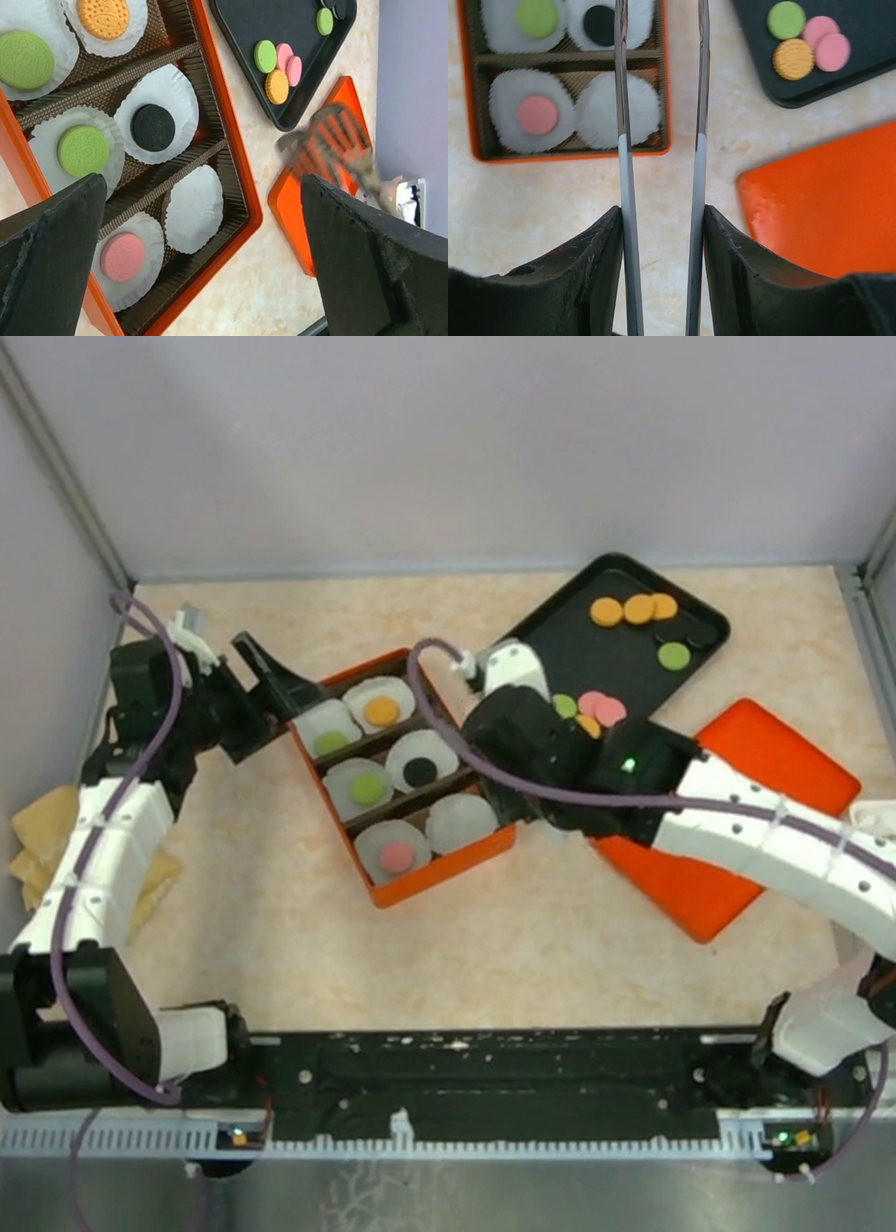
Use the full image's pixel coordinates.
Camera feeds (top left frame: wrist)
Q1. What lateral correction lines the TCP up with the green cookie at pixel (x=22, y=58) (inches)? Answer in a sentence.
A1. With respect to the gripper tips, the lateral displacement of the green cookie at pixel (x=22, y=58) is 5.2 in left.

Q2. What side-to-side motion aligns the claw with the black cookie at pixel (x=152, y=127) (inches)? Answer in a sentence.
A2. The horizontal offset in the image from the tool tip to the black cookie at pixel (x=152, y=127) is 1.9 in left.

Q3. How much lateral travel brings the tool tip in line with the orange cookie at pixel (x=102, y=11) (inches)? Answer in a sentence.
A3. Measured left/right from the fingertips, the orange cookie at pixel (x=102, y=11) sits 3.4 in left.

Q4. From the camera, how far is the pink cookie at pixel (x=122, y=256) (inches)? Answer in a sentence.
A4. As far as I can tell, the pink cookie at pixel (x=122, y=256) is 13.2 in from the camera.

